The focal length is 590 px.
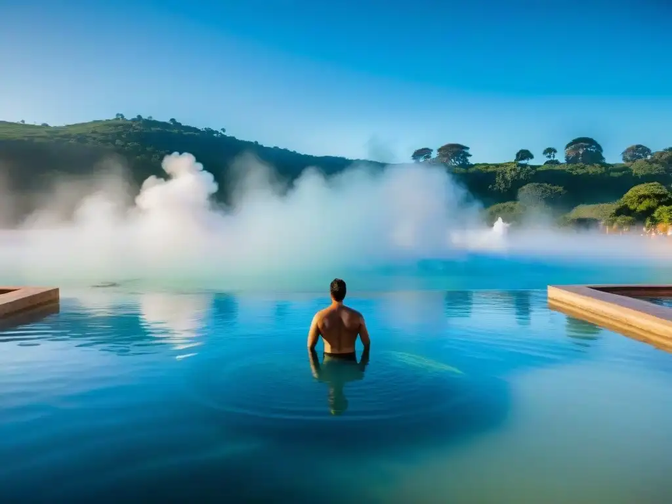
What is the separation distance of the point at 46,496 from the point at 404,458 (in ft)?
8.61

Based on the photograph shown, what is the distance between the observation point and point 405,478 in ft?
14.5

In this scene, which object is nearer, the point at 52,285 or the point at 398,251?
the point at 52,285

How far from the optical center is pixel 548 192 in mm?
73875

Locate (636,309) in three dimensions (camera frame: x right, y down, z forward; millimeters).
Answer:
(5130, 981, 10031)

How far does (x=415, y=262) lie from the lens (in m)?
25.2

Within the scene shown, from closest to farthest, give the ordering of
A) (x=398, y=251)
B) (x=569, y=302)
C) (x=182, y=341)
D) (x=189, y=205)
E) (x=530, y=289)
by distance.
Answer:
1. (x=182, y=341)
2. (x=569, y=302)
3. (x=530, y=289)
4. (x=398, y=251)
5. (x=189, y=205)

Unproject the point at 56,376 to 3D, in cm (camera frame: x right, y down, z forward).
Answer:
(-334, 148, 701)

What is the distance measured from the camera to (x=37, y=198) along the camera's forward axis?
7000 cm

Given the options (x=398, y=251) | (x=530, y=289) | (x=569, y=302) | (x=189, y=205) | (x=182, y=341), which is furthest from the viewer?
(x=189, y=205)

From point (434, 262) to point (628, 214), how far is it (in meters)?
29.1

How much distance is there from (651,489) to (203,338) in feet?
22.3

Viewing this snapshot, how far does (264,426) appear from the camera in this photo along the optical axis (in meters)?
5.36

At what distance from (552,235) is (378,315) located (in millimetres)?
42453

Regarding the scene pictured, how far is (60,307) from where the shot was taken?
1243cm

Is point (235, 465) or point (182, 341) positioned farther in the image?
point (182, 341)

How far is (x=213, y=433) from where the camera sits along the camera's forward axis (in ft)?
17.1

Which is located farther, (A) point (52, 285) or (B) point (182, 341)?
(A) point (52, 285)

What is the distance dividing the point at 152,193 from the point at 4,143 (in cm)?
3932

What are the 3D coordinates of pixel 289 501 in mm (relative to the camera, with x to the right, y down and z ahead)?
(-319, 1719, 4043)

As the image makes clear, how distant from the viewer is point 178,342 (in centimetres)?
898

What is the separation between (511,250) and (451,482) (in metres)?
31.5

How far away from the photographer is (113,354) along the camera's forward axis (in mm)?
8141
